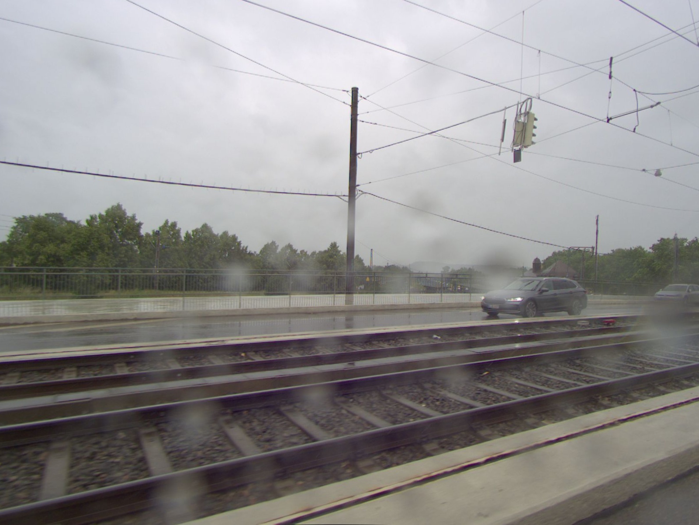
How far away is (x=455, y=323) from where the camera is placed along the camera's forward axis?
10444 mm

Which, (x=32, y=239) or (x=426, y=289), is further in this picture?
(x=32, y=239)

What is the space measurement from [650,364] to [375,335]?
4.74m

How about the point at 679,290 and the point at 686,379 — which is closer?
the point at 686,379

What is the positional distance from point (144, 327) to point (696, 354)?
14.4 metres

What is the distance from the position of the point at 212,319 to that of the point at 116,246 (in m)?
47.8

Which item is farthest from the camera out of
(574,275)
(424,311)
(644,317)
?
(574,275)

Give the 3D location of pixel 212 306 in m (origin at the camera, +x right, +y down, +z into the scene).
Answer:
(-4.87, 1.48, 15.17)

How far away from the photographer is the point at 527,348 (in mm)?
7921

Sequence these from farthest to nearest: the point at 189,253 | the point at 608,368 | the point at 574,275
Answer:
the point at 189,253, the point at 574,275, the point at 608,368

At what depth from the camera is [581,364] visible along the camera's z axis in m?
7.00

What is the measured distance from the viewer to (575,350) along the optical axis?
7773 millimetres

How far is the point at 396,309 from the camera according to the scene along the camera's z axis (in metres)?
19.6

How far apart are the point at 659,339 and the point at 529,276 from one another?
2349cm

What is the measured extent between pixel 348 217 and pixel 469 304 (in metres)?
7.89

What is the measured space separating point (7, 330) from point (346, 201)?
16.5 m

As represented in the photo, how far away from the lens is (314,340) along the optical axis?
825cm

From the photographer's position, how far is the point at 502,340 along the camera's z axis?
898cm

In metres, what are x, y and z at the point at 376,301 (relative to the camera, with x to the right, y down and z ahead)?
(1.19, 1.63, 18.97)

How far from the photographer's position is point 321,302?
17.5 metres

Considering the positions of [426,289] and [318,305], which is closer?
[318,305]

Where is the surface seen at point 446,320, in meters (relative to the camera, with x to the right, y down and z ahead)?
(2.57, 1.49, 11.53)

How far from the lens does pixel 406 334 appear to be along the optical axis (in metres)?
9.64
